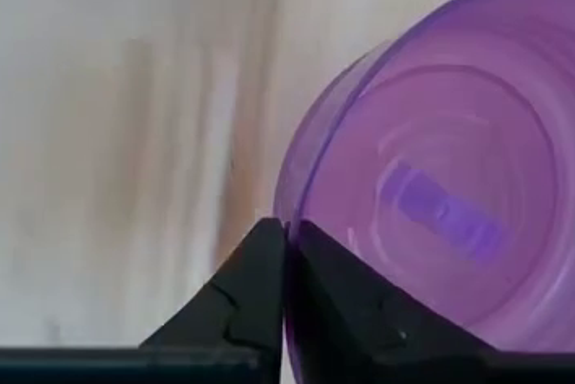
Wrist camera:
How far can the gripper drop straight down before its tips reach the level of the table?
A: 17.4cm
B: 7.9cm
B
